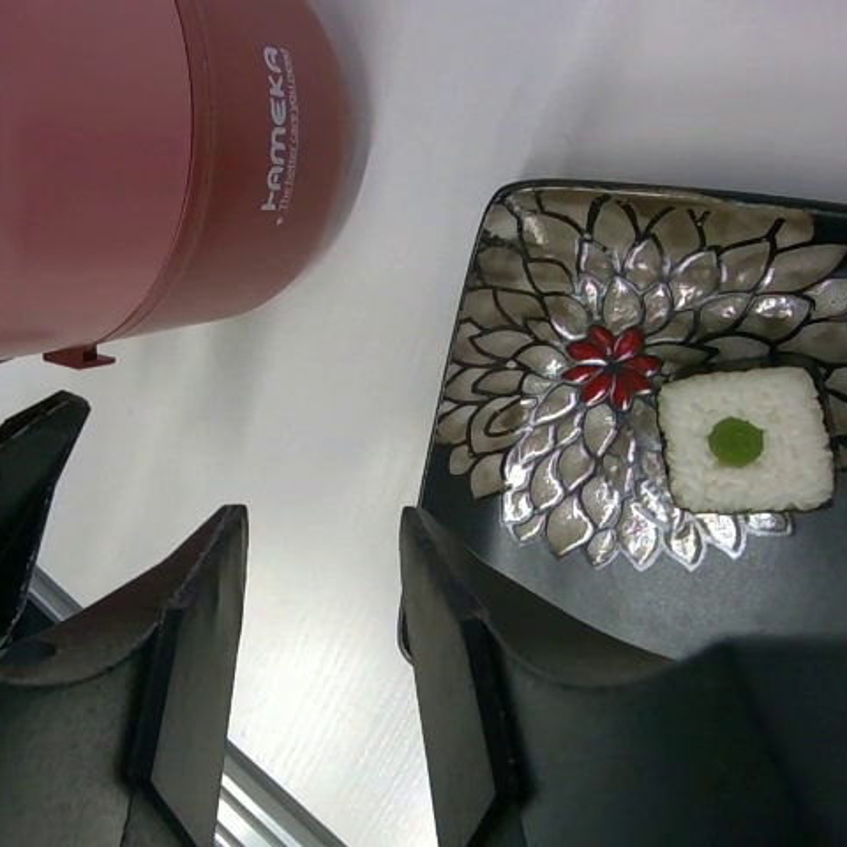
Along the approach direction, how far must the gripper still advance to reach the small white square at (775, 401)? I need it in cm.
Around 4.2 centimeters to go.
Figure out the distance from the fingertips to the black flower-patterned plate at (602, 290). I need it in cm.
12.8 centimeters.
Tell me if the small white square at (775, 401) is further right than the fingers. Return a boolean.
true
